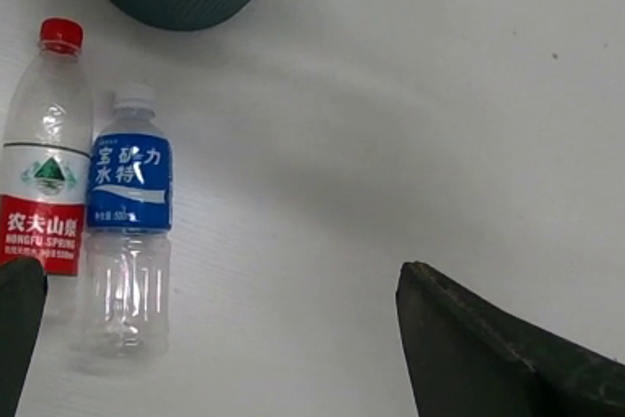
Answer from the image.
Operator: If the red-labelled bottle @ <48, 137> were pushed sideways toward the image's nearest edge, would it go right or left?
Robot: left
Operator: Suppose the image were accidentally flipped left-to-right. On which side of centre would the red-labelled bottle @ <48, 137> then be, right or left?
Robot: right
